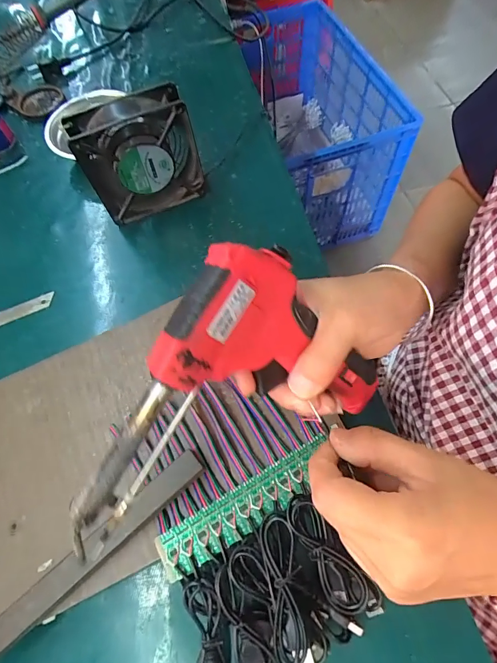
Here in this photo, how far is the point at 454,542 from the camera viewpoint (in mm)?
170

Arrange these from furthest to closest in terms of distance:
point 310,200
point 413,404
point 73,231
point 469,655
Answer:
point 310,200 > point 73,231 > point 413,404 > point 469,655

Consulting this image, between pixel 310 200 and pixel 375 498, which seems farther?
pixel 310 200

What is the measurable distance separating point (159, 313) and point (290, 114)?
137.2 centimetres

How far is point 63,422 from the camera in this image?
32.7cm

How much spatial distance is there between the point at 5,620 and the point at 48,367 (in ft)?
0.626

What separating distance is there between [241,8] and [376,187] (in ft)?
1.801

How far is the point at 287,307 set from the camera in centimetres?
21.8

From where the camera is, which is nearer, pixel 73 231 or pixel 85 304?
pixel 85 304

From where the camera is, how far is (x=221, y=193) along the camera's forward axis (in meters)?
0.473

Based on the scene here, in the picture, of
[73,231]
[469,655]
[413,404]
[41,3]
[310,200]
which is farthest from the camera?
[310,200]

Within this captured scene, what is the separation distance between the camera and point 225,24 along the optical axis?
0.656 meters

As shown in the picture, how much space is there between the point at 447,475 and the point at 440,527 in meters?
0.028

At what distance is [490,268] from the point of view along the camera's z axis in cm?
23.2

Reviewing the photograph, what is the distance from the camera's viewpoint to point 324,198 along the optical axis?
1.064m

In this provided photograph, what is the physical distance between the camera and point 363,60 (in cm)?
108.9

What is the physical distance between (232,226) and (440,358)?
0.855 feet

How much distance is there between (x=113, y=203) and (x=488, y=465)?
1.463ft

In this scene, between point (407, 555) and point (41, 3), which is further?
point (41, 3)

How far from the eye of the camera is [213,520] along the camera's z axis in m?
0.288

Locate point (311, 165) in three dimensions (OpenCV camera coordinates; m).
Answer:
(0.154, -0.405, 0.926)

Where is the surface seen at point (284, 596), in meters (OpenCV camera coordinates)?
(0.023, 0.170, 0.244)

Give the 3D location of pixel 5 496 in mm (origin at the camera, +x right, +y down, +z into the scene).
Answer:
(-196, 134, 307)
